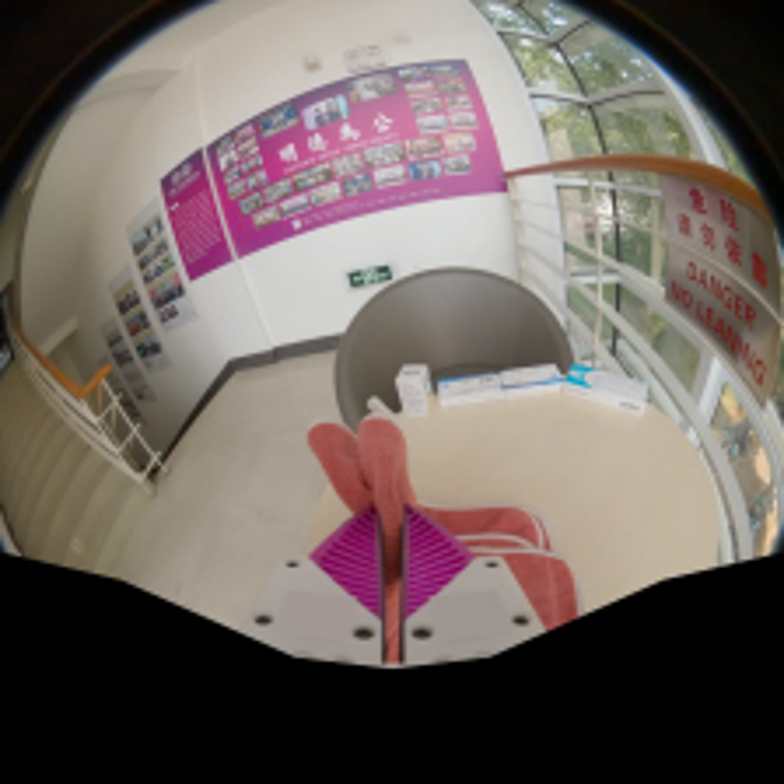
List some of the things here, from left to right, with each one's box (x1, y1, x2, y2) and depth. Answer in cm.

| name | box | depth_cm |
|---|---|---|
| purple wall poster | [126, 200, 196, 332] | 247.3 |
| purple wall poster | [161, 150, 231, 280] | 189.3 |
| gray chair | [336, 270, 574, 430] | 110.6 |
| green exit sign | [346, 266, 392, 287] | 225.4 |
| small white box | [396, 364, 430, 416] | 48.8 |
| small white box | [438, 374, 504, 406] | 50.7 |
| small white box | [500, 364, 564, 399] | 48.0 |
| small white box | [564, 364, 648, 413] | 40.7 |

